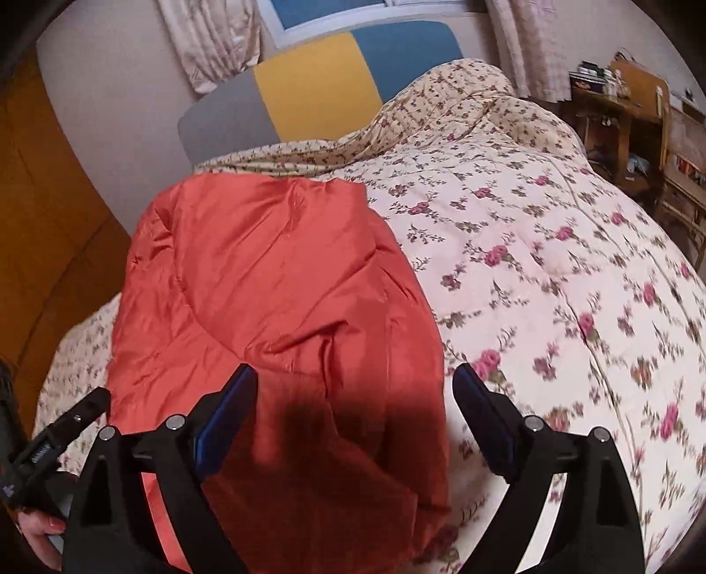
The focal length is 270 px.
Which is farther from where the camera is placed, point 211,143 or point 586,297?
point 211,143

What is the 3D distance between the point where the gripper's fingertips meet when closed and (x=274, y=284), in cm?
6.9

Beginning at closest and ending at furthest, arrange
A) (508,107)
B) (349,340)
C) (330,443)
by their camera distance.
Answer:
(330,443) → (349,340) → (508,107)

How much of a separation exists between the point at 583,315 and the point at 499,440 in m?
0.177

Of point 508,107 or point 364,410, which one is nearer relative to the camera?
point 364,410

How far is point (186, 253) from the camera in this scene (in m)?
0.165

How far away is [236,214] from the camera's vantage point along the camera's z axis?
0.550 feet

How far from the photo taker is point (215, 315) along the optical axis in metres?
0.152

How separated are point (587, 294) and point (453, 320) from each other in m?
0.129

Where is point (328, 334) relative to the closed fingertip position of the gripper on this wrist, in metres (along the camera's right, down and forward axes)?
(-0.014, -0.017, 0.012)

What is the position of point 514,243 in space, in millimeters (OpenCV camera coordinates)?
(161, -52, 233)

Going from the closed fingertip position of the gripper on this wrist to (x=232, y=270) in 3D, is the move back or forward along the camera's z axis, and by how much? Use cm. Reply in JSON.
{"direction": "forward", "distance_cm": 3.0}

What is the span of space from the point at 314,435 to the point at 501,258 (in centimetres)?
21.9

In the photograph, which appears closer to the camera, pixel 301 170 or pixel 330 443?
pixel 330 443

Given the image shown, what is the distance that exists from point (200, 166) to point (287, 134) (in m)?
0.370

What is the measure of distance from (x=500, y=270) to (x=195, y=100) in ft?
4.702

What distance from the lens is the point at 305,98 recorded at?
29.08 inches

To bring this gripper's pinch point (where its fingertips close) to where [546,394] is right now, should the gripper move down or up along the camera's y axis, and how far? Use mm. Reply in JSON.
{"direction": "down", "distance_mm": 31}

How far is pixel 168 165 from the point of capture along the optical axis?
1.100 m

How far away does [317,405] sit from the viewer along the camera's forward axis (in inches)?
4.73

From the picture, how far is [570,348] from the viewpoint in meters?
0.154

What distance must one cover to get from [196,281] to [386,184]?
0.297 metres

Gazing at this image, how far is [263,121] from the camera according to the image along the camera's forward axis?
77.8cm

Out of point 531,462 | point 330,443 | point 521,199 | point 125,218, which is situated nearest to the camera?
point 531,462

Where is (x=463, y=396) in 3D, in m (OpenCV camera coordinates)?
(0.042, 0.039, 0.094)

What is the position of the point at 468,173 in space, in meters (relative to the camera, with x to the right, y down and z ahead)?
(0.166, -0.176, 0.337)

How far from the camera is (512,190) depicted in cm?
28.7
